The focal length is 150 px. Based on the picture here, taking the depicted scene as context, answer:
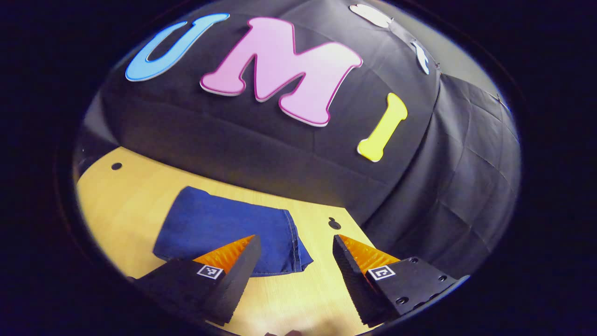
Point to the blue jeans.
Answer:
(228, 231)

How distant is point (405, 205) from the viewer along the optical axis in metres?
0.593

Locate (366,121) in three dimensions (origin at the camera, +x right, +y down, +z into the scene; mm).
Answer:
(222, -182, 425)

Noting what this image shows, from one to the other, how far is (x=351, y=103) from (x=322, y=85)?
0.110m

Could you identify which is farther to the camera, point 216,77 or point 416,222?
point 416,222

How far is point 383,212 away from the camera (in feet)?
2.221

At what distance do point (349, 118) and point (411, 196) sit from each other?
547 mm

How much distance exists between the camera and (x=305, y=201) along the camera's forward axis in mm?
596

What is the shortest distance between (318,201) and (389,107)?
50.3 cm

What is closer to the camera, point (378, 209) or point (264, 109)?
point (264, 109)

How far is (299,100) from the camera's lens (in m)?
0.350

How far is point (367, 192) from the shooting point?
24.76 inches

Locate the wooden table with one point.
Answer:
(126, 200)

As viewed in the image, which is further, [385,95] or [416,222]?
[416,222]

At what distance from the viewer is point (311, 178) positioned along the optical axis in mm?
525

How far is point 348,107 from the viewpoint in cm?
38.2

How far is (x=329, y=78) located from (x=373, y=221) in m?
0.789

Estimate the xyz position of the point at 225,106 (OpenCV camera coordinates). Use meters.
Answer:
(-0.185, -0.189, 0.319)

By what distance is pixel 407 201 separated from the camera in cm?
58.5
